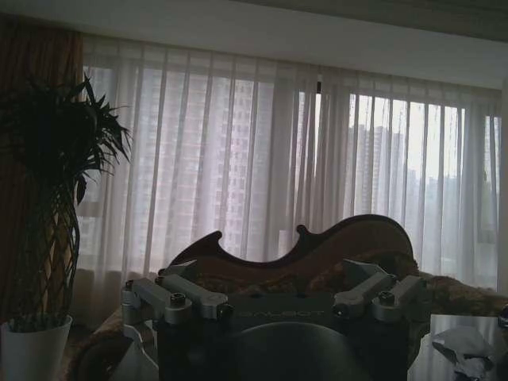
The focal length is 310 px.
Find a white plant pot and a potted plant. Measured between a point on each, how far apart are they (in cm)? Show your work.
White plant pot: at (32, 355), depth ≈ 159.9 cm
Potted plant: at (62, 132), depth ≈ 168.0 cm
Gap across the image ≈ 116.8 cm
Depth gap = 168.0 - 159.9 = 8.1 cm
Distance = sqrt(gap across the image^2 + depth gap^2) = sqrt(116.8^2 + 8.1^2) = 117.1 cm
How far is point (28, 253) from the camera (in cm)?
168.3
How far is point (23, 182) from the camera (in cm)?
225.9
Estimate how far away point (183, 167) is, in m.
2.569
